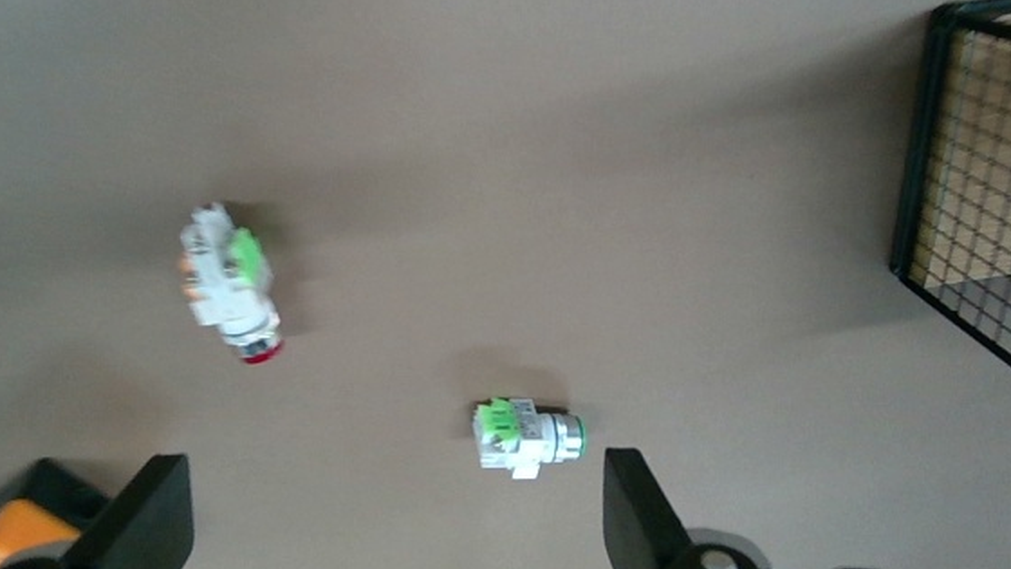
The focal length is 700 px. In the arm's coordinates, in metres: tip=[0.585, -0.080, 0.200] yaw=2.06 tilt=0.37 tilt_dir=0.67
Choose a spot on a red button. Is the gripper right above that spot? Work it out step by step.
Red button: pixel (228, 284)
Where the gripper would land: (393, 150)
Offset right in the image: about -0.083 m
Offset up in the image: about -0.051 m
Image right, in the arm's axes = (cos(yaw), sin(yaw)) = (cos(2.06), sin(2.06)) = (-0.470, 0.883)
Image up, in the arm's axes = (-sin(yaw), cos(yaw)) = (-0.883, -0.470)
Move = offset right * image right + offset up * image up = -0.083 * (-0.470, 0.883) + (-0.051) * (-0.883, -0.470) = (0.084, -0.049) m
Target = tip + move = (0.585, -0.080) + (0.084, -0.049) = (0.669, -0.129) m
Distance to move = sqrt(0.084^2 + (-0.049)^2) = 0.097 m
Lined up (within 0.02 m)? 0.097 >= 0.02, so no
